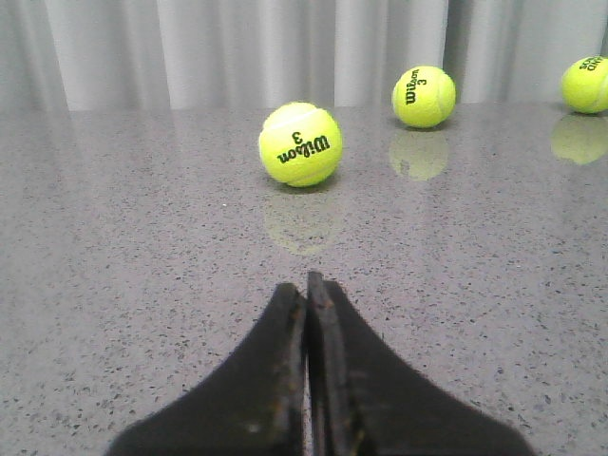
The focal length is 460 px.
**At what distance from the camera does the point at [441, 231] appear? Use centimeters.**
31.4 centimetres

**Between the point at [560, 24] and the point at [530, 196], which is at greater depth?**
the point at [560, 24]

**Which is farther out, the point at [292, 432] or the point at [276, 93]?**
the point at [276, 93]

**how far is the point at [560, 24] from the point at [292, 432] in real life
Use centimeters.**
69.9 centimetres

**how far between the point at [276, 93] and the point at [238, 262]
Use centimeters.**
40.2 centimetres

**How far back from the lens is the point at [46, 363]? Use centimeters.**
21.5 centimetres

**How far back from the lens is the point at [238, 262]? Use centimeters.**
28.7 centimetres

